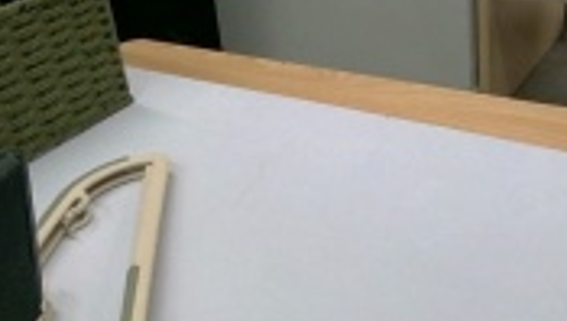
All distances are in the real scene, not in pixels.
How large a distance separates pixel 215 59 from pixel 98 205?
283 millimetres

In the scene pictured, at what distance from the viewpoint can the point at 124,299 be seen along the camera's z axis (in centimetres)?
38.6

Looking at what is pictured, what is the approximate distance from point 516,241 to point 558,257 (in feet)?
0.079

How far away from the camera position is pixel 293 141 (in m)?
0.521

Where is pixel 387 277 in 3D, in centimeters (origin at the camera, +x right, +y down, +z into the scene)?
(5.6, 6.2, 37.9)

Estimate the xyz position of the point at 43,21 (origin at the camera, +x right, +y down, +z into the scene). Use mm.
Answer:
(-182, -107, 535)

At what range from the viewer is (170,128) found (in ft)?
1.866

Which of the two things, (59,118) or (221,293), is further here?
(59,118)

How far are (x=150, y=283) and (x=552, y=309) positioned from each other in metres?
0.212

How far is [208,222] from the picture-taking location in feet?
1.470

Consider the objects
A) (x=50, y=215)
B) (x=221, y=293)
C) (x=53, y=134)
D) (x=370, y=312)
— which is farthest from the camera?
(x=53, y=134)

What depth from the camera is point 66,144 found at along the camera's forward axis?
0.573 m

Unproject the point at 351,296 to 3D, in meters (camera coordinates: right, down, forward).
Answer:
(0.036, 0.071, 0.370)

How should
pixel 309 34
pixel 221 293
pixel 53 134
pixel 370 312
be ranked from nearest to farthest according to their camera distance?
pixel 370 312 < pixel 221 293 < pixel 53 134 < pixel 309 34

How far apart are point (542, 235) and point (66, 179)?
1.090ft

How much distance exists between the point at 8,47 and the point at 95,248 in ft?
0.586

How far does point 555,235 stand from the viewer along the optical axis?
38.5 cm

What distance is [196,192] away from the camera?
18.91 inches

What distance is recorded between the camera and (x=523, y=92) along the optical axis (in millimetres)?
1779

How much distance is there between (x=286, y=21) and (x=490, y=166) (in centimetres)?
143.8

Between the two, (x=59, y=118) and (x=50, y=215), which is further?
(x=59, y=118)

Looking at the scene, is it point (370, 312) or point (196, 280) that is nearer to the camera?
point (370, 312)

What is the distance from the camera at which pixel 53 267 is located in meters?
0.433
